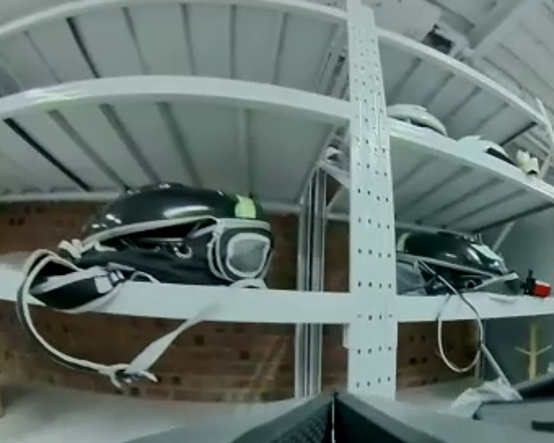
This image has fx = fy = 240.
How far would I have to move to get from the spot at column 295, row 339 to the spot at column 305, row 368 in a straight line?
(a) 7.5 cm
(b) 12.9 cm
b
how far is the spot at column 484, row 313 from the spot at column 240, row 54 in real life
(a) 75.1 cm
(b) 112.1 cm
(c) 33.7 cm
(d) 50.3 cm
b
Find the distance between the spot at column 536, row 140 and the camera.
(a) 143.2 cm
(b) 24.9 cm
(c) 44.6 cm
(d) 79.9 cm
a
